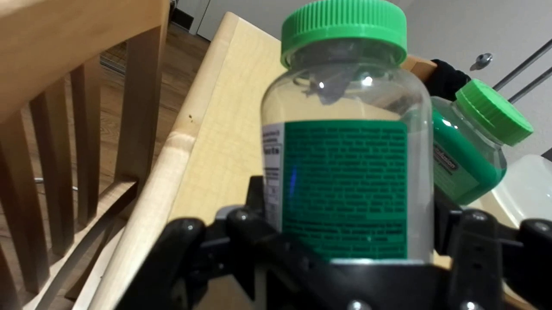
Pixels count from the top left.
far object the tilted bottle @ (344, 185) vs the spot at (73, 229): spot at (73, 229)
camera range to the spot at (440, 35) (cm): 162
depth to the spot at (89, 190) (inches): 15
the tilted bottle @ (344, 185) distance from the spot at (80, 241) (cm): 44
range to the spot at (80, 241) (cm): 42
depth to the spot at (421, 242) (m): 0.12
